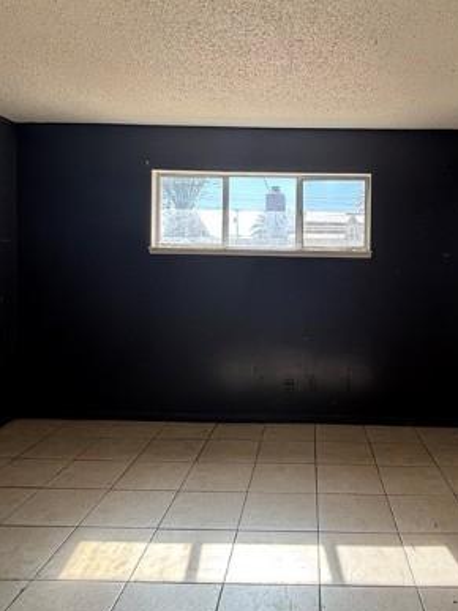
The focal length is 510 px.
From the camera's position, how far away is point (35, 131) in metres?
4.37

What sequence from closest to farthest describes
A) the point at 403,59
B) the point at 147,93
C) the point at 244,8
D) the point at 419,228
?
the point at 244,8 → the point at 403,59 → the point at 147,93 → the point at 419,228

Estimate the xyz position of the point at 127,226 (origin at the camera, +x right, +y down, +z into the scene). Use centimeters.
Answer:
(-81, -68, 433)

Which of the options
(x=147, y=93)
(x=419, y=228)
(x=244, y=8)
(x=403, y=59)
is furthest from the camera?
(x=419, y=228)

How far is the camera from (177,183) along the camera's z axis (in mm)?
4293

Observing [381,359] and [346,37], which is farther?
[381,359]

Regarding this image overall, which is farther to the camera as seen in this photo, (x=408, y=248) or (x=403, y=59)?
(x=408, y=248)

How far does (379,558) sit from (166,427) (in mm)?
2292

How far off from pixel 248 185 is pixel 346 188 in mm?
821

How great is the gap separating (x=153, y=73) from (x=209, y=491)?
2.44 m

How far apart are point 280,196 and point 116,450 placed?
2.29 metres

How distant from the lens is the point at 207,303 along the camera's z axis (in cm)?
428

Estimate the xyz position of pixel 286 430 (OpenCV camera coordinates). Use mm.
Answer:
(491, 969, 4088)

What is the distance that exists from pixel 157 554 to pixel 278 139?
3050mm

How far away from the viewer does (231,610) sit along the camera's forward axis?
2.03m

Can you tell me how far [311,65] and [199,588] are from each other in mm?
2544

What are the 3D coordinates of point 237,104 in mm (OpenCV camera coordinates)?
(78, -1412, 3442)

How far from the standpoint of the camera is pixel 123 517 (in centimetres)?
282

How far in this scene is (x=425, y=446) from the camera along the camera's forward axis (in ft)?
12.0

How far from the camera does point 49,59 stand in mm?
2826

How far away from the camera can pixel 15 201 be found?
14.5 ft

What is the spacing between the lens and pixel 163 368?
4.38 meters

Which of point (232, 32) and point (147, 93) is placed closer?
point (232, 32)
